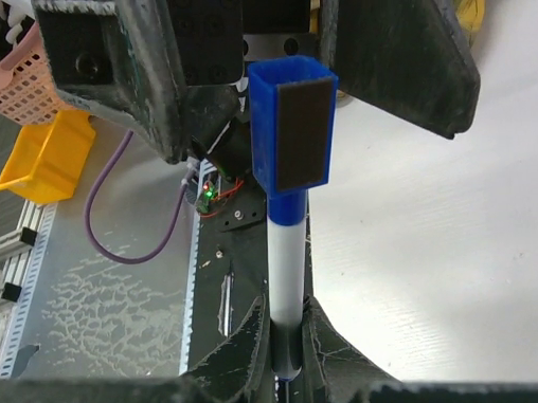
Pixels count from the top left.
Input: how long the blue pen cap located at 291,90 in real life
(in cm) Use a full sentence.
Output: I make the blue pen cap located at 291,90 about 3.2 cm.
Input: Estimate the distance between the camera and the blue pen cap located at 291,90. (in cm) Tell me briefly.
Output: It's about 6.7 cm away.
